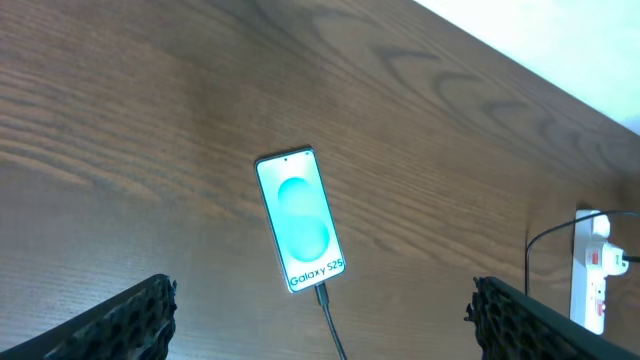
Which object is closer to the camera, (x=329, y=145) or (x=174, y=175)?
(x=174, y=175)

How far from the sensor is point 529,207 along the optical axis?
526 mm

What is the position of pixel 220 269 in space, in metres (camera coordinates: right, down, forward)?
(-0.102, 0.089, 0.325)

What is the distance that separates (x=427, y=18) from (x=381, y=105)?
163mm

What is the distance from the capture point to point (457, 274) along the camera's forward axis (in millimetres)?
452

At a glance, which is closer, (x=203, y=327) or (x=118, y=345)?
(x=118, y=345)

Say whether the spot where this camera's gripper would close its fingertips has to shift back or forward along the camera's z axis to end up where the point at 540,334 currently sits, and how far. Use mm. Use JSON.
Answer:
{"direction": "back", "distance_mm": 26}

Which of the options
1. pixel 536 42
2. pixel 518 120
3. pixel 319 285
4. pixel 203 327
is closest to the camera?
pixel 203 327

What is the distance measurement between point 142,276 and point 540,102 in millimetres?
645

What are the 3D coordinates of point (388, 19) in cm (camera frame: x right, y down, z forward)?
(8.9, -21.8, 43.8)

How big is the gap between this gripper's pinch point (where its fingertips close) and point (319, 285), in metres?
0.282

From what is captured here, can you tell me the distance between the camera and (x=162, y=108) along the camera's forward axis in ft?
1.035

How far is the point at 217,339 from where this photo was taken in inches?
12.56

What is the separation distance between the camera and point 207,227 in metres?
0.323

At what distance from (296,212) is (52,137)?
230mm

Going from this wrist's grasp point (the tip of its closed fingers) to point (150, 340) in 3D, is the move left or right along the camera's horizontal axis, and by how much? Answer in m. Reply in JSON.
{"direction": "left", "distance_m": 0.047}

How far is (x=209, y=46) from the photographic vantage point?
33.8cm

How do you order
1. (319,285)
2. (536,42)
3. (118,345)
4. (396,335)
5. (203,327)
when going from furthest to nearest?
(536,42)
(396,335)
(319,285)
(203,327)
(118,345)

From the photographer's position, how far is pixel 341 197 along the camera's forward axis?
0.388 m

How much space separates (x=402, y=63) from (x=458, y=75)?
103 millimetres

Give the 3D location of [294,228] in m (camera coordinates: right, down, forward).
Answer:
(-0.030, 0.052, 0.352)

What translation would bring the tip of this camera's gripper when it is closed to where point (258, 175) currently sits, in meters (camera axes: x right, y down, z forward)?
(-0.067, -0.039, 0.249)

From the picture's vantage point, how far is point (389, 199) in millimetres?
415

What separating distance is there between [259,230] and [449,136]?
301 mm

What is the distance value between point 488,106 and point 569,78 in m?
0.191

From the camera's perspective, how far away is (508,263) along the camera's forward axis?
19.52 inches
